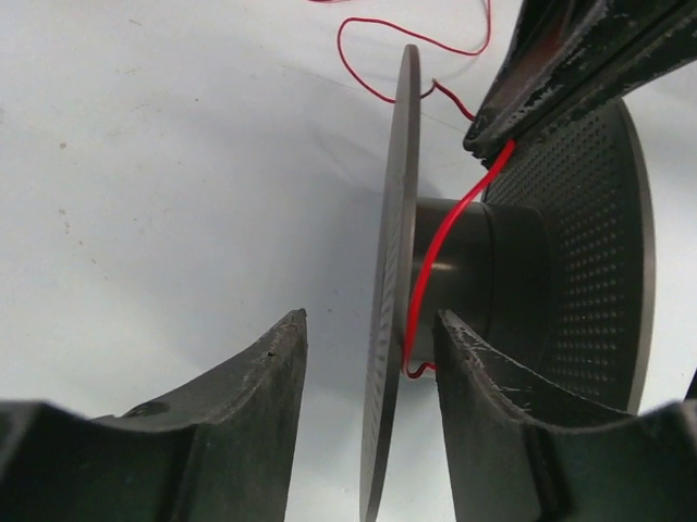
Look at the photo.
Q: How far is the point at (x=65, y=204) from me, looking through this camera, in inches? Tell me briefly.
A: The distance from the camera to the point at (x=65, y=204) is 12.9 inches.
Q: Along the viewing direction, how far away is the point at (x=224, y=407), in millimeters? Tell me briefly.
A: Looking through the camera, the point at (x=224, y=407) is about 75 millimeters away.
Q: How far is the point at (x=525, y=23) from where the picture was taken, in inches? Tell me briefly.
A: The point at (x=525, y=23) appears at a camera distance of 4.8 inches.
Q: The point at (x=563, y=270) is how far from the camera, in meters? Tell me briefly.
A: Looking through the camera, the point at (x=563, y=270) is about 0.155 meters away.
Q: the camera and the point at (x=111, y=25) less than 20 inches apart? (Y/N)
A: Y
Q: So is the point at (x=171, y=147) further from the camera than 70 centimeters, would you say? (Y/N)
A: N
